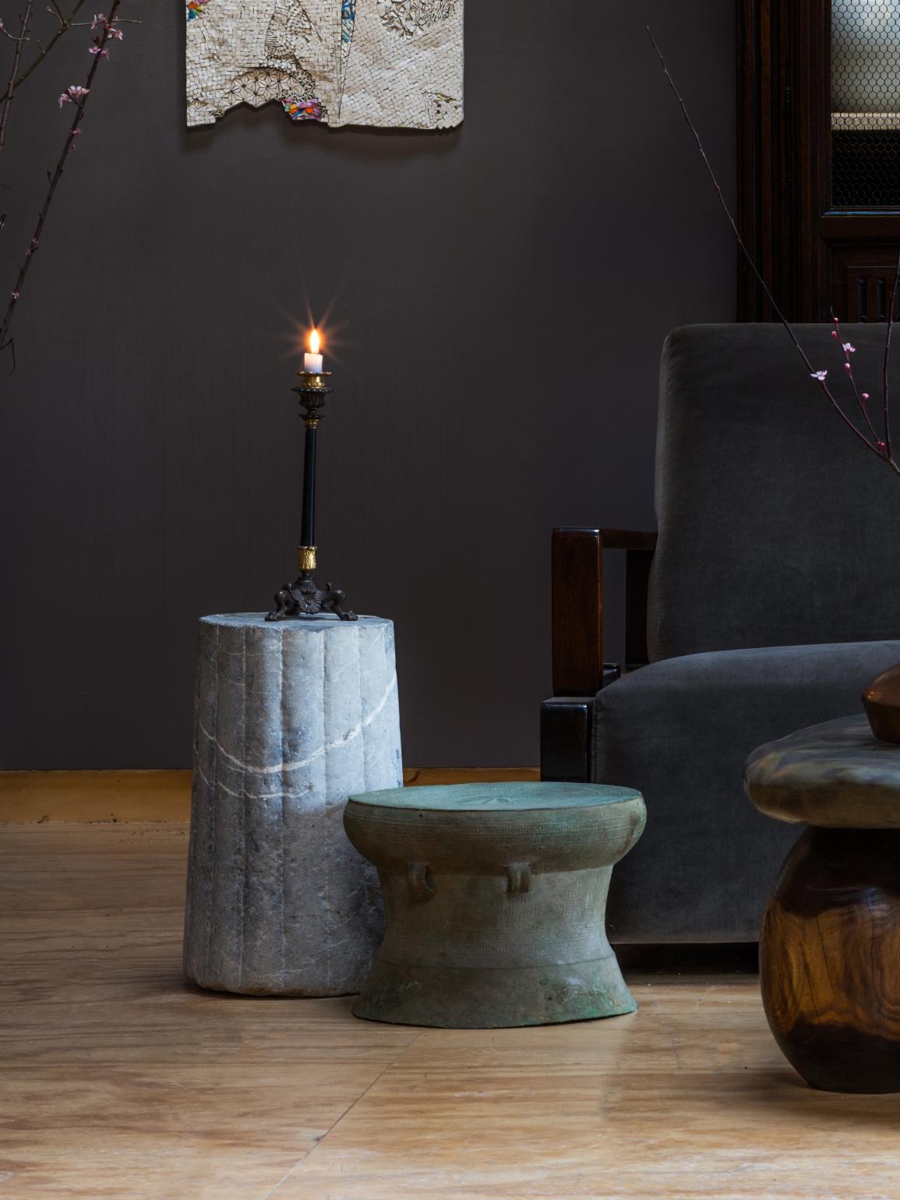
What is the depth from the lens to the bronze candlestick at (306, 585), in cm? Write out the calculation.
Edges: (310, 372), (310, 617)
Physical span across the line of sight ≈ 32.2 cm
Span in the image = 617 - 372 = 245 px
Focal length ≈ 4750 px
Depth = focal length * physical span / span in the image = 4750 * 32.2 / 245 = 624.3 cm
